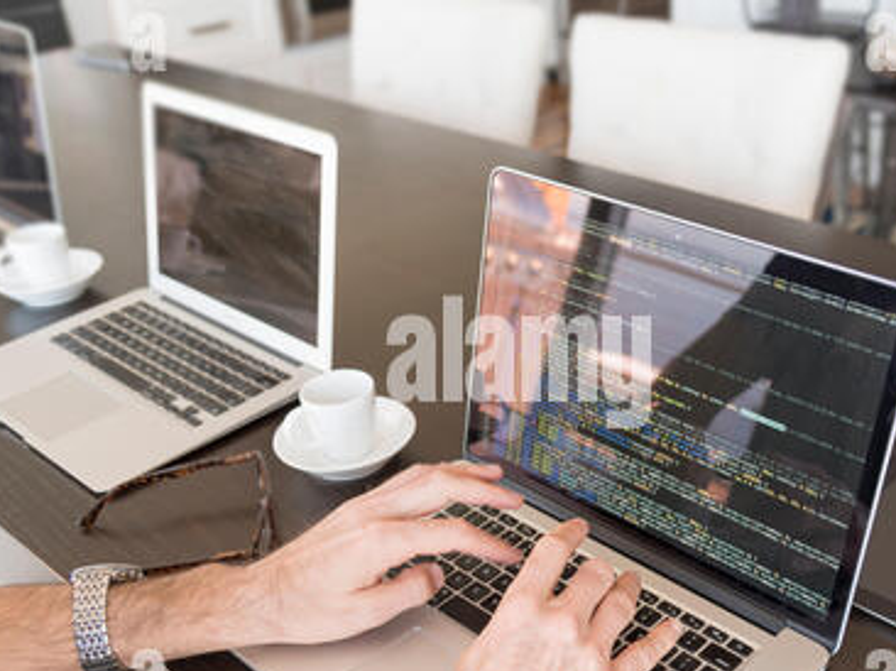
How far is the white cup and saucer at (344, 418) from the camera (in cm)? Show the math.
Opposite edges: (275, 431), (415, 431)
Physical span ≈ 13.3 cm
Span in pixels = 415 − 275 = 140 px
Focal length ≈ 950 px
Distance from the camera = focal length × physical span ÷ span in pixels = 950 × 13.3 ÷ 140 = 90.2 cm
